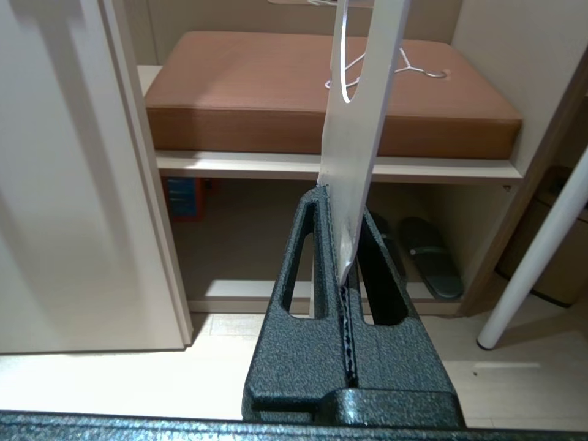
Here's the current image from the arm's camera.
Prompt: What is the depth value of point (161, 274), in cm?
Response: Roughly 73.5 cm

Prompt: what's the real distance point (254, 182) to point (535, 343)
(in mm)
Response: Roughly 879 mm

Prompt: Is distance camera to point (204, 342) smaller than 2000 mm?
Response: Yes

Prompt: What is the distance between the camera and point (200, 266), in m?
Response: Roughly 1.013 m

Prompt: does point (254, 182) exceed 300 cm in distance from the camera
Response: No

